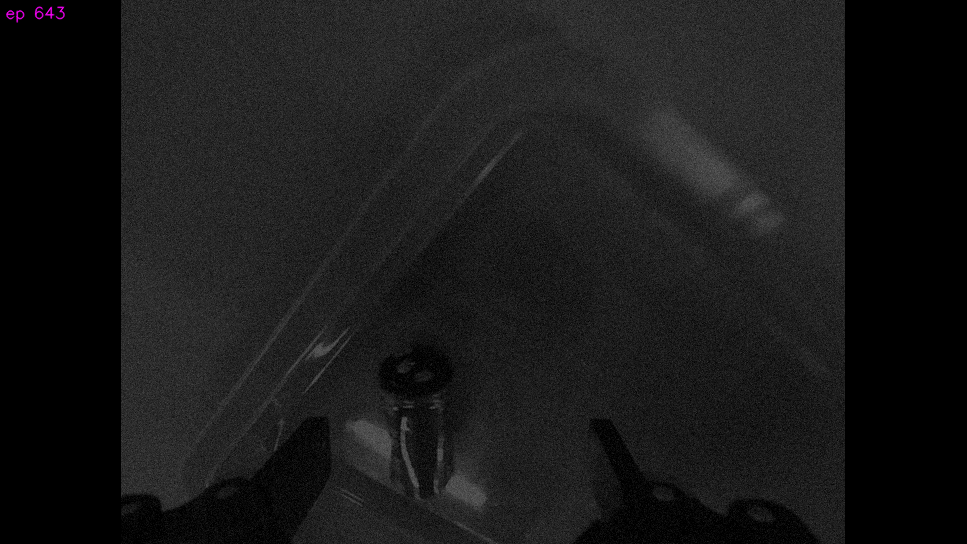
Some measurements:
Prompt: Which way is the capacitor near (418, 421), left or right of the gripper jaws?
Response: left

